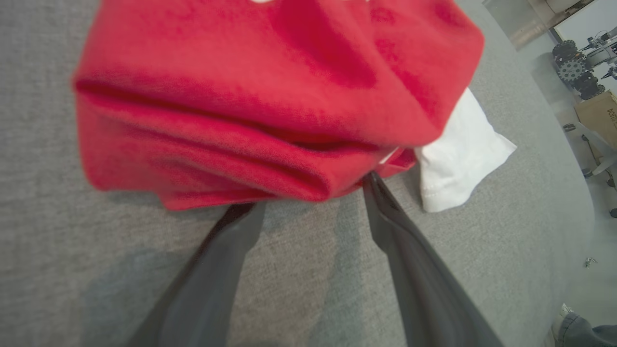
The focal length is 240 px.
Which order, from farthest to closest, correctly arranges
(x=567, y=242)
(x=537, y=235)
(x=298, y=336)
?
(x=567, y=242)
(x=537, y=235)
(x=298, y=336)

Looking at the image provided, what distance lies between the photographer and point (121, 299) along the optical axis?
0.210ft

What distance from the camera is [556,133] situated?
0.308 metres

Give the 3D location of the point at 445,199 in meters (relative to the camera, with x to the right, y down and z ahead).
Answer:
(0.076, 0.019, 0.130)

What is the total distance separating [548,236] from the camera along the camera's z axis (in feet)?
0.674

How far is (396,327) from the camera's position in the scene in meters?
0.102

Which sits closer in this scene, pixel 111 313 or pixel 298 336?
pixel 111 313

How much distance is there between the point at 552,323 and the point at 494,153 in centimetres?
16.1

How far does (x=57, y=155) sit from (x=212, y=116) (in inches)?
2.11

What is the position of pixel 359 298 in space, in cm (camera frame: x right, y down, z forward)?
(2.2, 5.5, 9.7)

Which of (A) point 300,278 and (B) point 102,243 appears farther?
(A) point 300,278

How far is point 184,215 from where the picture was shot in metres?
0.077

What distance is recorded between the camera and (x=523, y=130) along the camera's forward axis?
0.240m

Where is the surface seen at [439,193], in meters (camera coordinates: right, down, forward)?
(0.071, 0.015, 0.126)

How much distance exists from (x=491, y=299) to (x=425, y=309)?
0.415 feet

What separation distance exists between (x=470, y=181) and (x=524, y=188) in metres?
0.107

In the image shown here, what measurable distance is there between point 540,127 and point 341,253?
1.097 ft

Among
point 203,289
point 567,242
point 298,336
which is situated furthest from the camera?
point 567,242

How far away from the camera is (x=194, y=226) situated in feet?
0.254

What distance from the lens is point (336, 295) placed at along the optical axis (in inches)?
3.65

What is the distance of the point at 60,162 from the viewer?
6.7 cm

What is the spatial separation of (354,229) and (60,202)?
0.101 metres

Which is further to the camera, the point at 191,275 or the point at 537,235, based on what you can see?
the point at 537,235
